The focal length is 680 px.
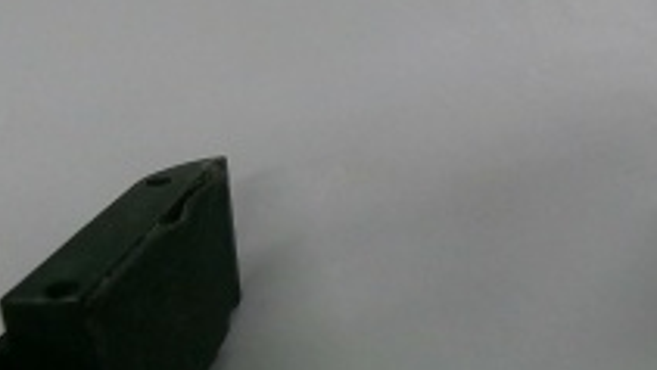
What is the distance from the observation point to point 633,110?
12.4 cm

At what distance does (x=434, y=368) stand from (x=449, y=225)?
2.5 cm

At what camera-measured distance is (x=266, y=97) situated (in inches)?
5.20

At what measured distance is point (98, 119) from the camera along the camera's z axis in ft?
0.440

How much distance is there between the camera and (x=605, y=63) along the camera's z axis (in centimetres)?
13.0

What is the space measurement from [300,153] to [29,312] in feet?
0.216

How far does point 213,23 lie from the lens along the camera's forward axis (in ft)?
0.461

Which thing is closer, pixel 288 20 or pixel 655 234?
pixel 655 234

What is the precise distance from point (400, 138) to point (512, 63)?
29 mm

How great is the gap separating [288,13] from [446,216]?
0.176 ft

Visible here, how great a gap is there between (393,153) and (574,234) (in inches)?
1.41

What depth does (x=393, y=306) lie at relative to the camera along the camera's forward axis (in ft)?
0.379

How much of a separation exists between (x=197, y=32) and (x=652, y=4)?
0.095m

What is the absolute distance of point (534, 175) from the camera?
0.399ft

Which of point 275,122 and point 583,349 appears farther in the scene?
point 275,122

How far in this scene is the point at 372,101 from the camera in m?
0.129

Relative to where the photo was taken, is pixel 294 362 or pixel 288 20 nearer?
pixel 294 362

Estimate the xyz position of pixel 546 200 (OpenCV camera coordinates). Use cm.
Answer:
(4.0, 0.3, 11.9)

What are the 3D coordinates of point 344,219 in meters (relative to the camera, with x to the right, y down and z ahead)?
(0.003, 0.006, 0.123)

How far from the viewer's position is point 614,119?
0.407 ft

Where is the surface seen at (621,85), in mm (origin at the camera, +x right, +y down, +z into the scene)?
(58, -20, 127)
